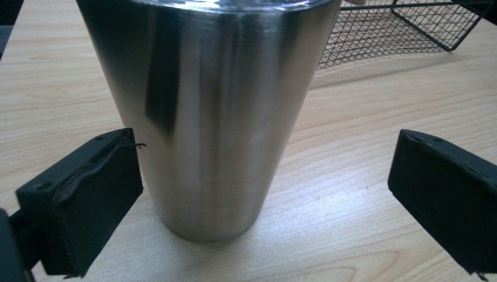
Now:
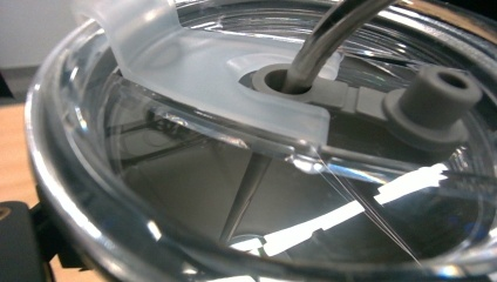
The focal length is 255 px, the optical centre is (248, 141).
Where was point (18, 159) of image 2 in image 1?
[75, 22]
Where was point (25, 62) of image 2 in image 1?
out of view
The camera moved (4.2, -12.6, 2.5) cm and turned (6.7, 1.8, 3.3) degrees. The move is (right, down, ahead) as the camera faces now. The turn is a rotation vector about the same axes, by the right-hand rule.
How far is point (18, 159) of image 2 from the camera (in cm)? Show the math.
Match in image 1: (75, 22)
Lens distortion: small
Corrected for the turn = (75, 22) rotated by (-6.7, -1.8, -3.3) degrees = (65, 64)
Disparity in y = 64 - 159 = -95 px
Pixels from centre = 64 - 141 = -77 px
Depth = (focal length * move down - pixels from centre * move ahead) / disparity = (255 * (-12.6) - (-77) * 2.5) / (-95) = (-3213 - (-192.5)) / (-95) = -3020.5 / (-95) = 31.8 cm
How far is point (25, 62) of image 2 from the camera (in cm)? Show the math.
Match in image 1: out of view, so can't triangulate
Depth ~ 148.7 cm
